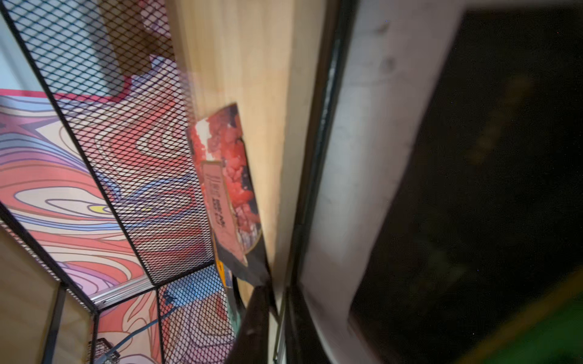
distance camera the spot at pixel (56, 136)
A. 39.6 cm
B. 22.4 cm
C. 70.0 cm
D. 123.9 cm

A.

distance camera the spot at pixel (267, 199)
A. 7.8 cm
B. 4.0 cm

A.

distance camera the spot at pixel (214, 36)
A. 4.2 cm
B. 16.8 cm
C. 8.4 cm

C.

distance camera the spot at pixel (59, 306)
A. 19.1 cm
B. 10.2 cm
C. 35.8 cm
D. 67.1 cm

A.

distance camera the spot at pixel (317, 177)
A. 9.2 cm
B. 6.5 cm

B.

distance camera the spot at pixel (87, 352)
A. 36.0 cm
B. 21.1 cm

B.

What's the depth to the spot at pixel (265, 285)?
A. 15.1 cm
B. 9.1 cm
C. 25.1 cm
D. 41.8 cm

B.

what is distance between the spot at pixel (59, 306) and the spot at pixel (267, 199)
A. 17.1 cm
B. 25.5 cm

B.

